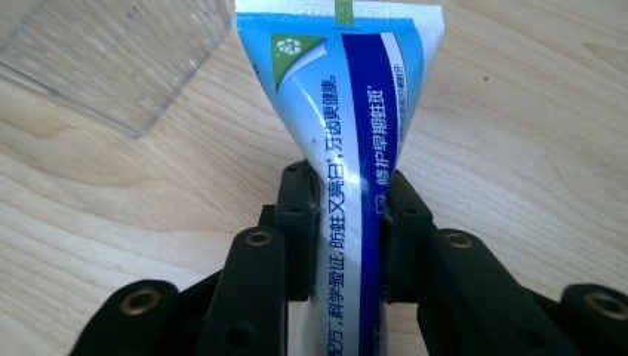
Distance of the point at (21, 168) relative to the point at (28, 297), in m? About 0.061 m.
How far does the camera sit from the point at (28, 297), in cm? 14.4 cm or so.
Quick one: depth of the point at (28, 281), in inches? 5.7 in from the camera.
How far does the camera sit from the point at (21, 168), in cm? That's 15.6 cm.
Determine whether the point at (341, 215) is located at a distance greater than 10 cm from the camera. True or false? False
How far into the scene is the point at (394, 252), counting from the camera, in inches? 3.0 in, roughly.
